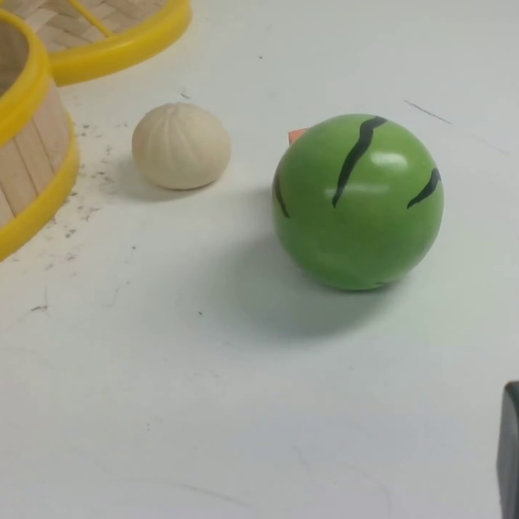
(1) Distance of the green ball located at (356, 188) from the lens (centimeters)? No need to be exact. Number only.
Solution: 26
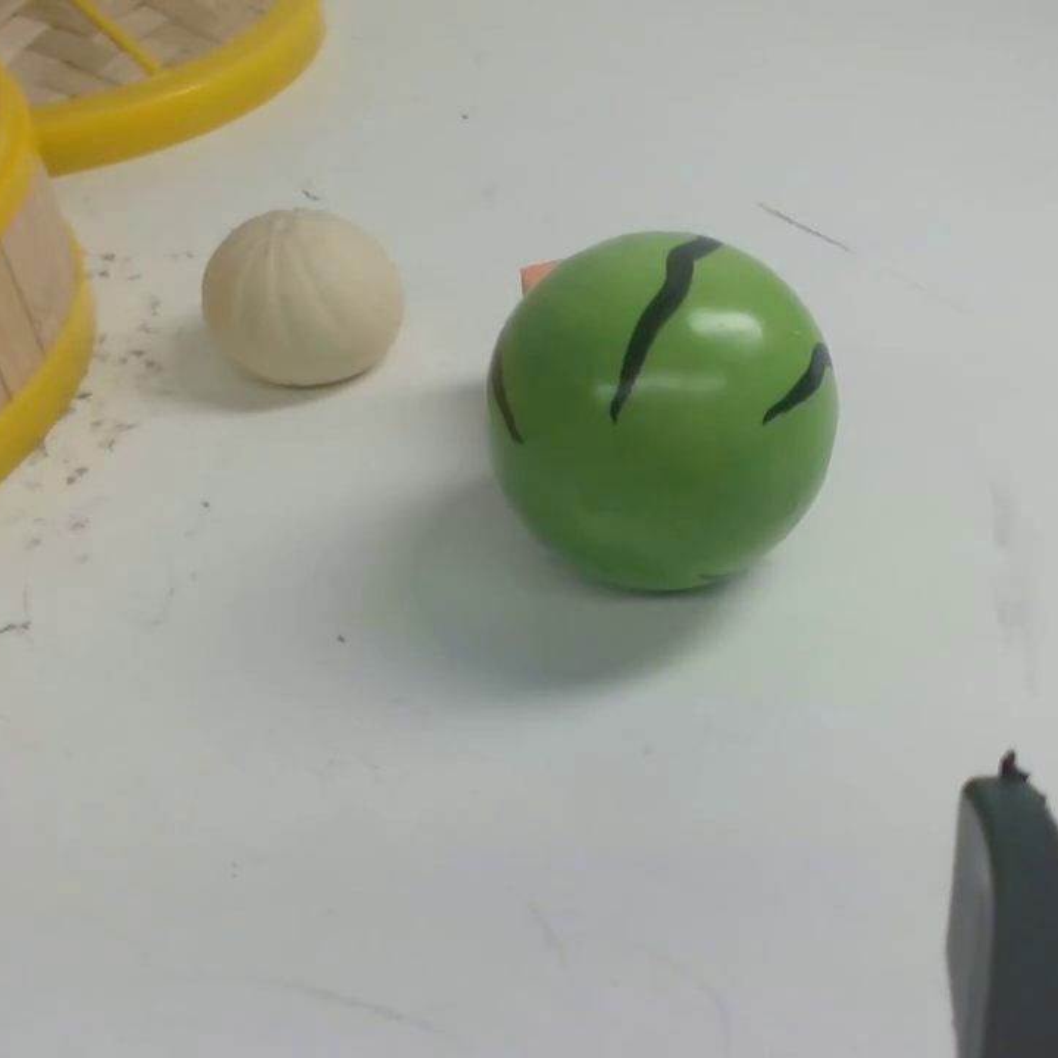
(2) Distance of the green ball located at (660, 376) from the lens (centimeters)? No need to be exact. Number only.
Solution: 25
